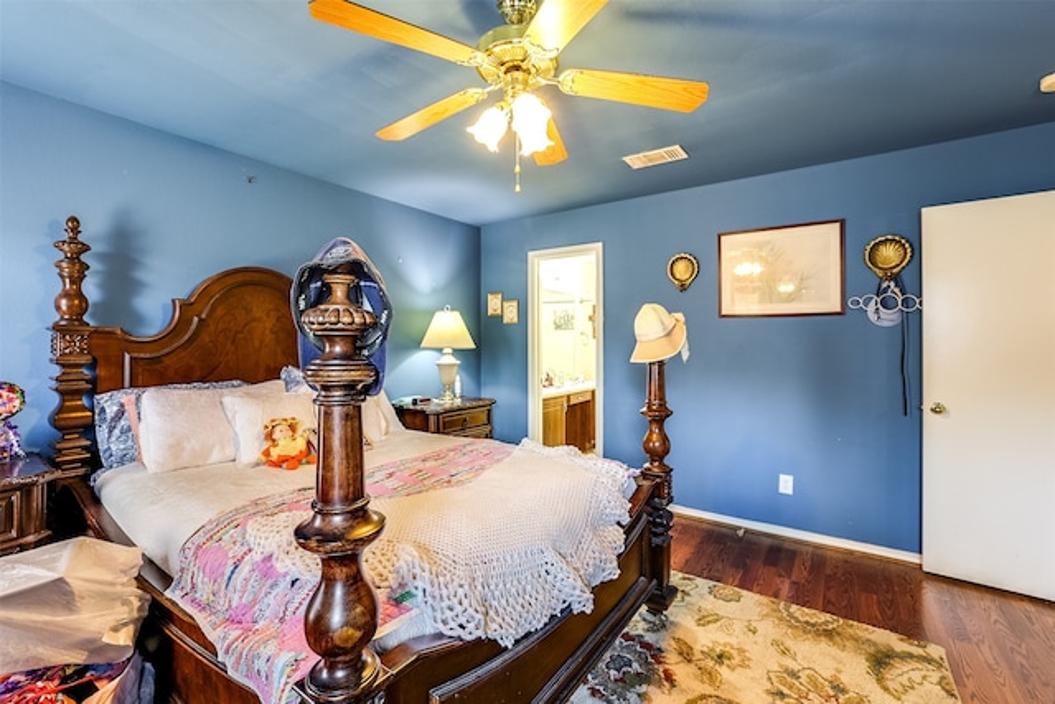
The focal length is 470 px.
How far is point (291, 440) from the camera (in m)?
2.15
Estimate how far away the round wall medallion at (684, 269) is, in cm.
354.9
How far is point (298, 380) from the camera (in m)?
2.73
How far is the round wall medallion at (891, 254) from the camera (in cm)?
283.2
